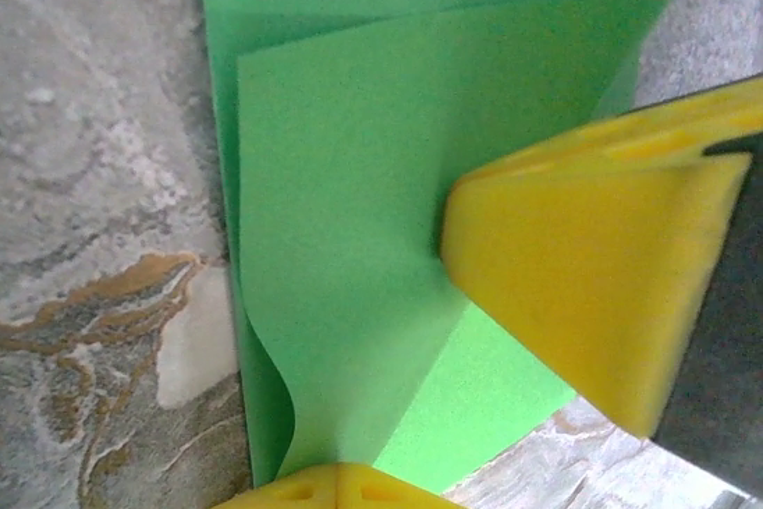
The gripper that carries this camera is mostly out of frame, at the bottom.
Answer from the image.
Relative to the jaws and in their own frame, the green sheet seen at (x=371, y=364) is 0.6 centimeters to the right, 2.4 centimeters up and 0.5 centimeters forward.
